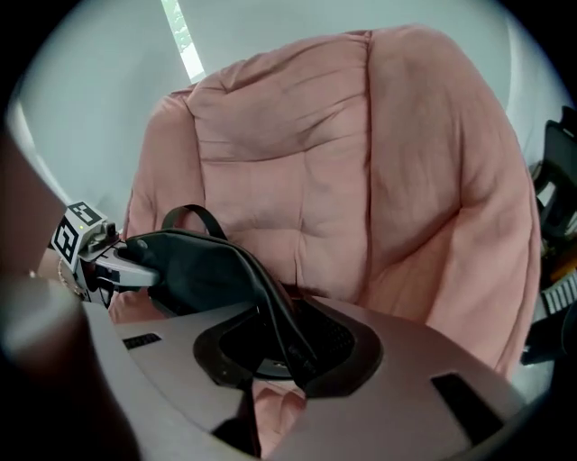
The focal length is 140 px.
Operator: So how far away from us is the spot at pixel 325,287 in this picture? Tell me briefly.
Robot: Close to 8.6 inches.
Operator: what depth is the spot at pixel 212,114 at
Answer in a sentence.
Robot: That's 7.2 inches.
Operator: What distance separates the backrest at pixel 361,162 from the camera? Answer in a sentence.
Robot: The depth is 6.7 inches.
Operator: Which has more distance from the camera: the spot at pixel 264,229 or the spot at pixel 308,284? Answer in a sentence.
Robot: I think the spot at pixel 264,229.
Operator: What's the z-distance of the spot at pixel 359,154 from the camera? Tell me briefly.
Robot: Looks like 6.6 inches.
